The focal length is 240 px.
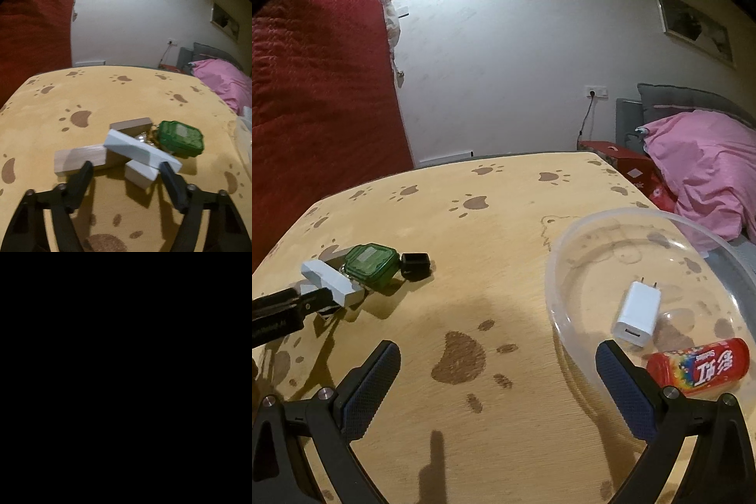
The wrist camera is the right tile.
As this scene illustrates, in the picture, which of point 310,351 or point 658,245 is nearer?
point 310,351

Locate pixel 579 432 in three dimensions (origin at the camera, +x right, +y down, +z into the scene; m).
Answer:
(0.048, 0.108, 0.110)

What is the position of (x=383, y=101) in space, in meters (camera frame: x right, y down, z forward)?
(-0.705, -0.929, 1.099)

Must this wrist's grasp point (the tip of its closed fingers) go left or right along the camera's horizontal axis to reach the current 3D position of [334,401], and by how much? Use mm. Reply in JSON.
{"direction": "left", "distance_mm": 56}

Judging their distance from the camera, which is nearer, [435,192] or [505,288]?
[505,288]

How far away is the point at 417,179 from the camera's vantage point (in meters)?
0.473

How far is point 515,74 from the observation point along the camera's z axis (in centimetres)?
131.3

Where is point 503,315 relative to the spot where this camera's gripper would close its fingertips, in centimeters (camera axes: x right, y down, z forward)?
(0.1, 0.3, 6.4)

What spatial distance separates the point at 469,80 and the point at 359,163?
3.248 ft

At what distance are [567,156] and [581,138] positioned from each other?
4.390ft

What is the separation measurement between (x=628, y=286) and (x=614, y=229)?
0.308 feet

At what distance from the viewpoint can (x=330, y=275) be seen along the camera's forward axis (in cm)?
20.7

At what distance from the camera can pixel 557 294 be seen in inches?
6.24

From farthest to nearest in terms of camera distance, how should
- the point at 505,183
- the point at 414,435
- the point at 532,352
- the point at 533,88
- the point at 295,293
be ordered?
the point at 533,88 → the point at 505,183 → the point at 295,293 → the point at 532,352 → the point at 414,435

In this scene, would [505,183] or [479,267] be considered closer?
[479,267]

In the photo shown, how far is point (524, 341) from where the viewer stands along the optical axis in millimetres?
169

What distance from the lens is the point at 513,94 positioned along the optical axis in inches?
55.24

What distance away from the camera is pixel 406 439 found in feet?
0.366

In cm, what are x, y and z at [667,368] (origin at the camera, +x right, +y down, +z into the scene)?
(10.1, 6.8, 10.8)

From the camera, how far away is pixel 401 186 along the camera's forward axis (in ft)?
1.492

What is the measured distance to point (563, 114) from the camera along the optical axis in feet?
4.869

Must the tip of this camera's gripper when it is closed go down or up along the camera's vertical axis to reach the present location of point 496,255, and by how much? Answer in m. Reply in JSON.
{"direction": "up", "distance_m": 0.045}

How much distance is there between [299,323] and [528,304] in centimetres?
19.3

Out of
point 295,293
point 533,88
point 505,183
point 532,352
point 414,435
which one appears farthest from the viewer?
point 533,88

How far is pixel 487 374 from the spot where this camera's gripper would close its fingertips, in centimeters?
4.5

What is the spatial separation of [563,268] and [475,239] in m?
0.108

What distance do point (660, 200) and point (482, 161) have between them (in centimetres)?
118.6
